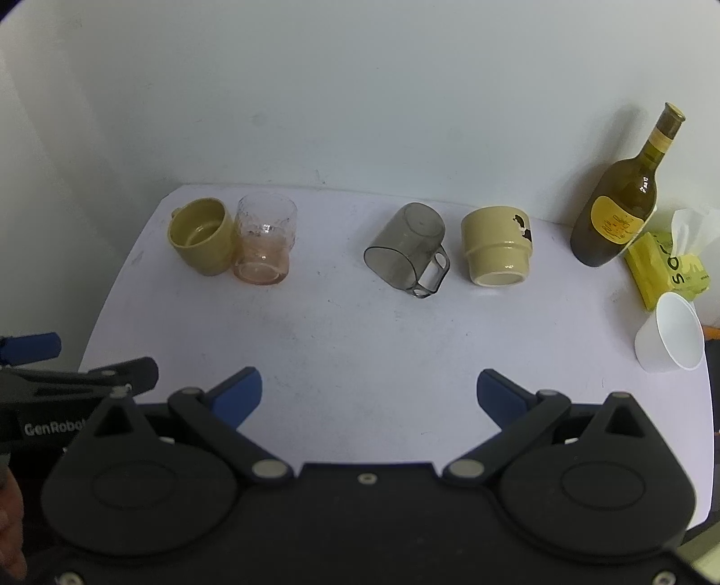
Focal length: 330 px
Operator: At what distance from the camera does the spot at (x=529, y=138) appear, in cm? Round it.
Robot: 33 centimetres
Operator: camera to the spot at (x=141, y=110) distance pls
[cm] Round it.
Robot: 34 centimetres
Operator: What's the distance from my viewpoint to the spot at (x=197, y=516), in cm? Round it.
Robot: 4 centimetres
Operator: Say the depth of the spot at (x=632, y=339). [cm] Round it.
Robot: 36 centimetres
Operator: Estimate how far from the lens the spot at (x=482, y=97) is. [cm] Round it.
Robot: 31 centimetres
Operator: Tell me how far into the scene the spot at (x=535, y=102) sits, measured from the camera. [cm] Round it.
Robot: 29 centimetres
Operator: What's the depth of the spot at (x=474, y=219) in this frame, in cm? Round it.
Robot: 37 centimetres
